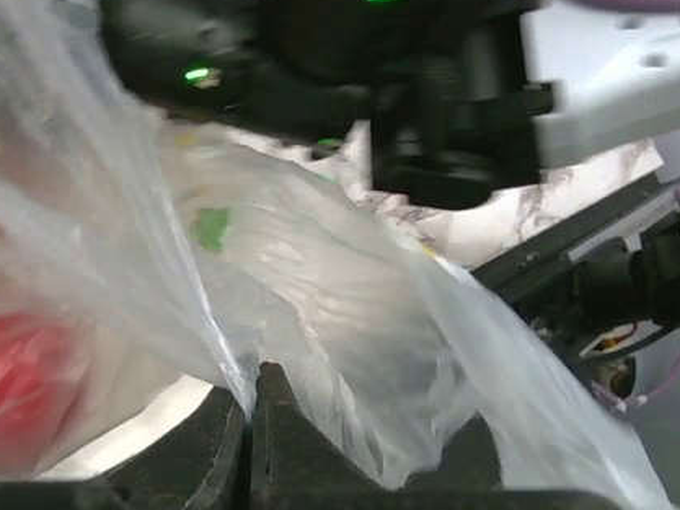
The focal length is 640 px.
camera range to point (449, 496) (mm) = 32
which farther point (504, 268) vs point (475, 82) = point (504, 268)
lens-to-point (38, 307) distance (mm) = 291
